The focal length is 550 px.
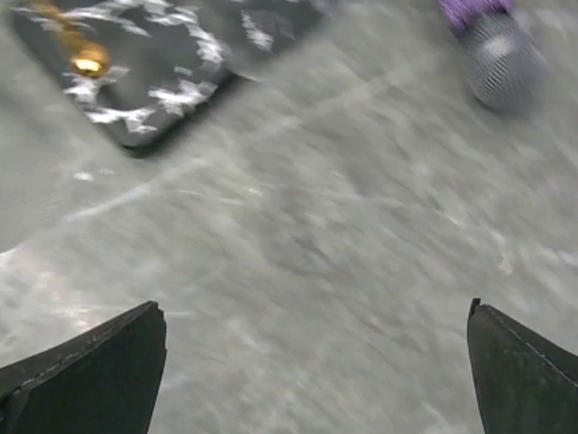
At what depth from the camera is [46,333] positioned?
35.9cm

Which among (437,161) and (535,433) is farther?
(437,161)

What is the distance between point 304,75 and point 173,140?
10.2 centimetres

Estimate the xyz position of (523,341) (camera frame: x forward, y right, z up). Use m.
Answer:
(0.107, 0.048, -0.026)

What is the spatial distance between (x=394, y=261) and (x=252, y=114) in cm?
14.1

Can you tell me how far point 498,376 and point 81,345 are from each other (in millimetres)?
89

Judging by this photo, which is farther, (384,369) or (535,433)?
(384,369)

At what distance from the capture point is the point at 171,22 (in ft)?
1.266

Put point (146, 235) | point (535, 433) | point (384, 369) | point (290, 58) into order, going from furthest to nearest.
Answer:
point (290, 58) > point (146, 235) > point (384, 369) > point (535, 433)

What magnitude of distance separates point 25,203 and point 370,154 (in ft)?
0.770

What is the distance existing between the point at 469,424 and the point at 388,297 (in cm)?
9.6

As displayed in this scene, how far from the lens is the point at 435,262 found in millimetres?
356

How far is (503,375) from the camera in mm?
111

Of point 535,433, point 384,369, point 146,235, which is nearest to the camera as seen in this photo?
point 535,433

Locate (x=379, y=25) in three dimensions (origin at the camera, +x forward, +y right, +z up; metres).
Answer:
(0.399, 0.066, 0.138)

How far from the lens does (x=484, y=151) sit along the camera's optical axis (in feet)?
1.222

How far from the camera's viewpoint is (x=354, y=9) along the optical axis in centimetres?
40.2

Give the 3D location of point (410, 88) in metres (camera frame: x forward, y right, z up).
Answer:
(0.386, 0.087, 0.091)

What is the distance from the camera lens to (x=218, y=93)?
38.7 centimetres

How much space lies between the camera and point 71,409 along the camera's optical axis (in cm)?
9.9

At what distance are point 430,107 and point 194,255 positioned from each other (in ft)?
0.630

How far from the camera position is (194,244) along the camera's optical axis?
0.367m
